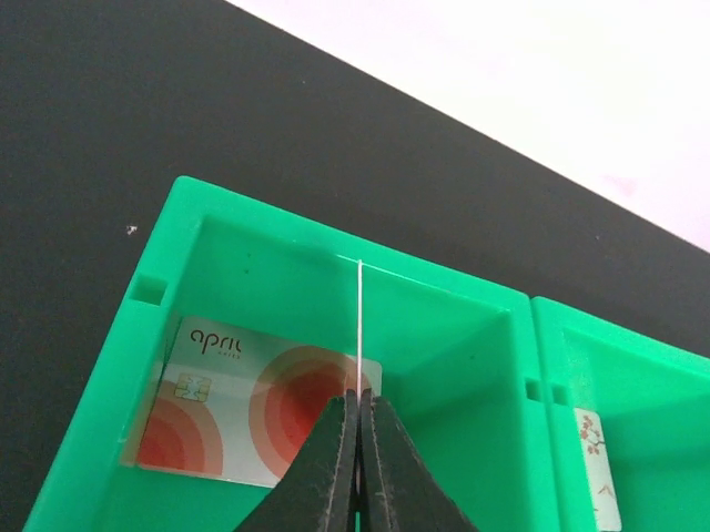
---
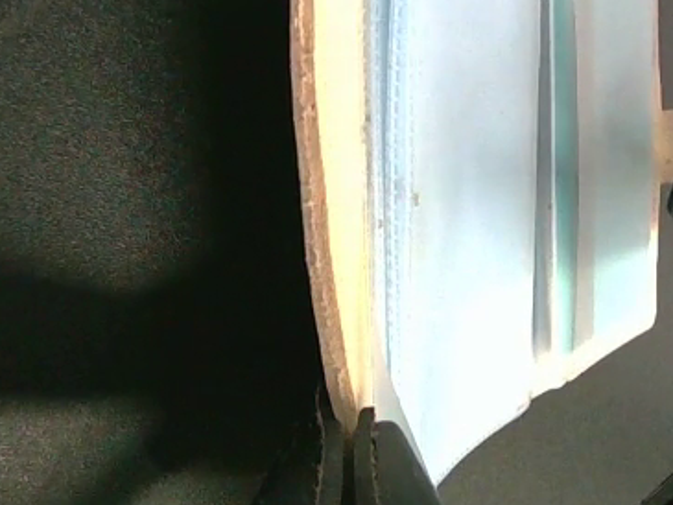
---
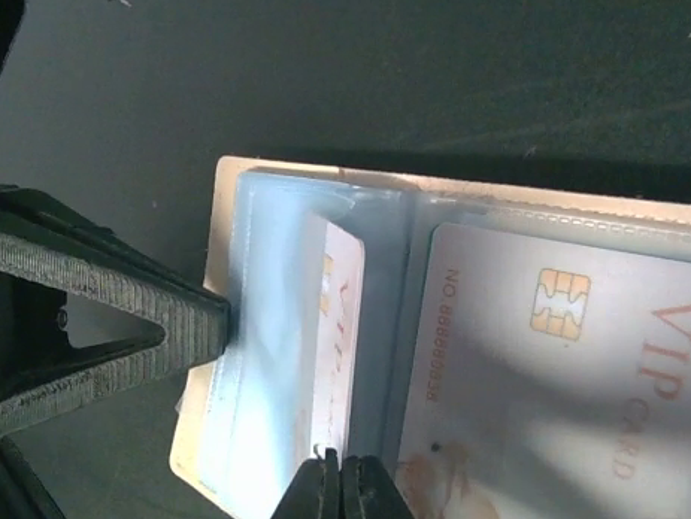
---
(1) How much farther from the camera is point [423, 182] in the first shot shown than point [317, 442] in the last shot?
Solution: 16.0 cm
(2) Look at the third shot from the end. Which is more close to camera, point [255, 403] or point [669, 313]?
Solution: Point [255, 403]
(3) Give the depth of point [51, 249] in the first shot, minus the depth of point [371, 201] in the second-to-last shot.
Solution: 7.4 cm
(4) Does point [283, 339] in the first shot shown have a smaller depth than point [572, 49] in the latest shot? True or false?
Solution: False
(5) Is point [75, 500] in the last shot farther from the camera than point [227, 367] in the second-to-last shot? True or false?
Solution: True
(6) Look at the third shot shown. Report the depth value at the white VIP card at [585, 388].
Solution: 10.0 cm
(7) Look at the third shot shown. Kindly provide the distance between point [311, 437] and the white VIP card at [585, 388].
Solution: 6.0 cm
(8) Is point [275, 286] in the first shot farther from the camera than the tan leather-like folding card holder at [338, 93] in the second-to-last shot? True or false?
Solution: True
